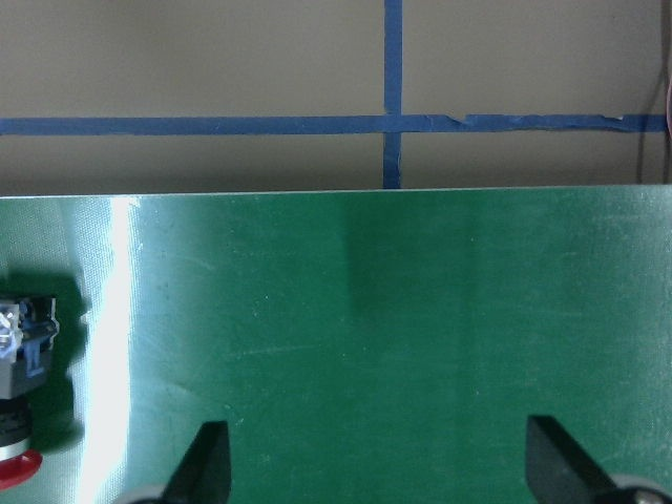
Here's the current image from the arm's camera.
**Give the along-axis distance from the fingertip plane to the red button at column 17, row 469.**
2.0 in

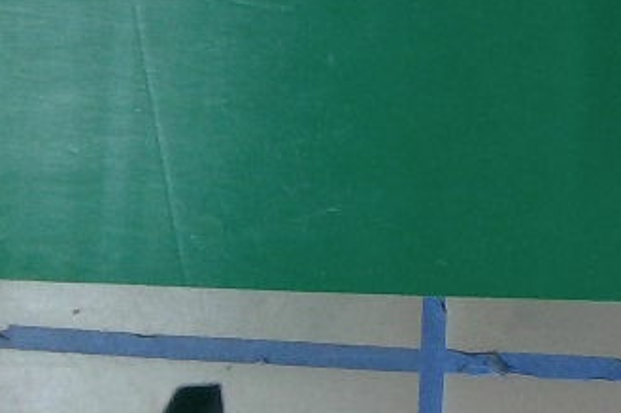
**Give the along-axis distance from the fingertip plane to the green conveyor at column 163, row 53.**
5.2 in

